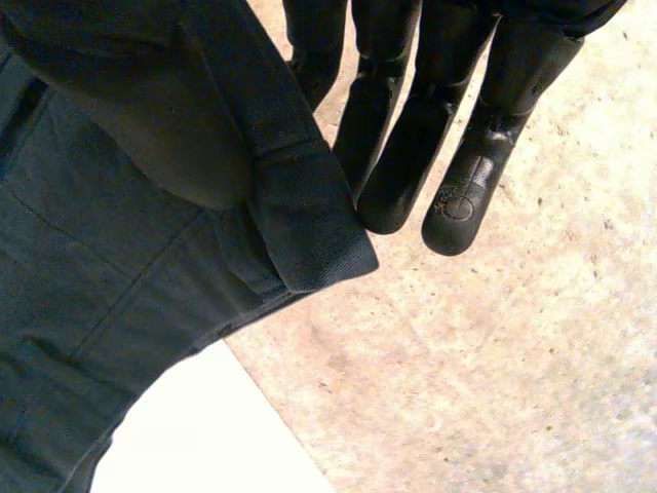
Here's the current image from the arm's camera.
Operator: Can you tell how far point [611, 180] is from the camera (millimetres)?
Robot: 619 mm
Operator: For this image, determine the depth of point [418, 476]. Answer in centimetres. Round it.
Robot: 72 cm
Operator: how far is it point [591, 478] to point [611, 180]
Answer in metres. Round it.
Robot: 0.49 m
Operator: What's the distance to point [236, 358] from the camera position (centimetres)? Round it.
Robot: 77 cm
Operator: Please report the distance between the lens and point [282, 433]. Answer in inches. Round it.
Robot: 29 in
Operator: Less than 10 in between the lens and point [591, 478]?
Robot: no
